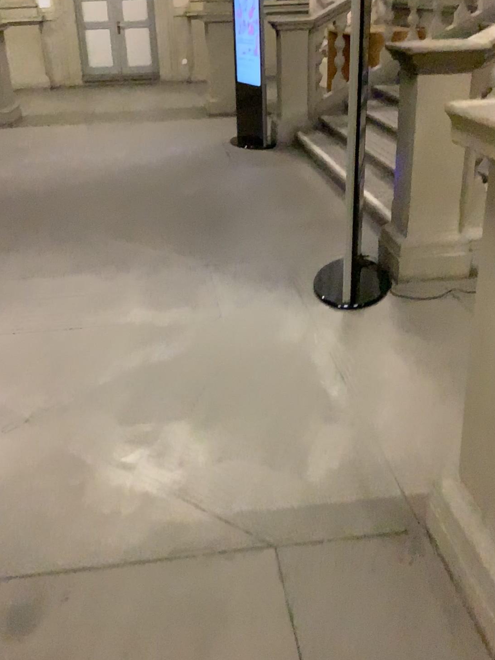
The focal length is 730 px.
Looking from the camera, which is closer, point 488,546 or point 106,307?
point 488,546

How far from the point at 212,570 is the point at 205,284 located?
2.33 m

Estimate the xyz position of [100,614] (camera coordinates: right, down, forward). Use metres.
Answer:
(-0.41, 0.80, 2.04)

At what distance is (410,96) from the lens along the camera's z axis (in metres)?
3.89

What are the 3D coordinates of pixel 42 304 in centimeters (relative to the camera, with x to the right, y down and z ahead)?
(-116, -14, 409)

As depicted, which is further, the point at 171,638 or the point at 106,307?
the point at 106,307

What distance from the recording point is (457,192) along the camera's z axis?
4158 mm

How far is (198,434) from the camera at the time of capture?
2865 mm

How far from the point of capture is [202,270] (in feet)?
14.7

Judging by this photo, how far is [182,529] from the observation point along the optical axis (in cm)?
235

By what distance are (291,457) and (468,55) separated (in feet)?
7.56

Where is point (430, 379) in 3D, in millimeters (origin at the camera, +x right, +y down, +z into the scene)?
(799, 216, 3171)

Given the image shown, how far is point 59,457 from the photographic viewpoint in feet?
9.00

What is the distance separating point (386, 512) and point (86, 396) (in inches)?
56.0

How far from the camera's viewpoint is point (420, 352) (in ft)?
11.2

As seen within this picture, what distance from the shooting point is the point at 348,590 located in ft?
6.85

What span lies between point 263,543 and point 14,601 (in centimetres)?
75

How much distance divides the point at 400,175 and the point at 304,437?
1895 mm

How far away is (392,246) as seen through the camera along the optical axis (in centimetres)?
434

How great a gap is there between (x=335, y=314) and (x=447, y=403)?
0.99 meters
